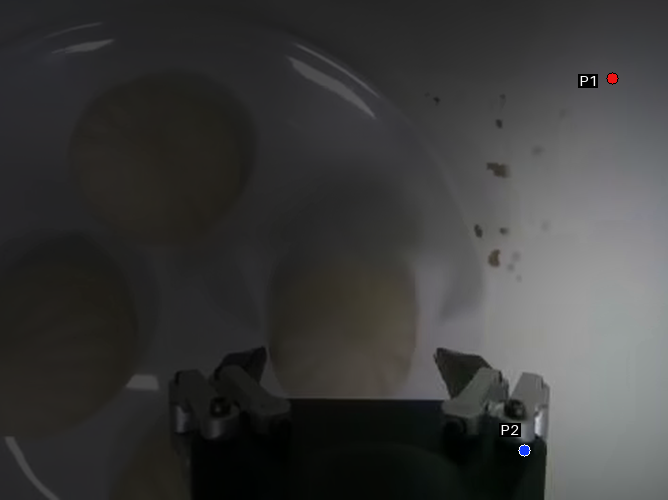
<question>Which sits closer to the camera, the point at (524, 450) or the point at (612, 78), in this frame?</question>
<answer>point at (524, 450)</answer>
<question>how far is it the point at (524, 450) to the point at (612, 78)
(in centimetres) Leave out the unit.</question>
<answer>26.3</answer>
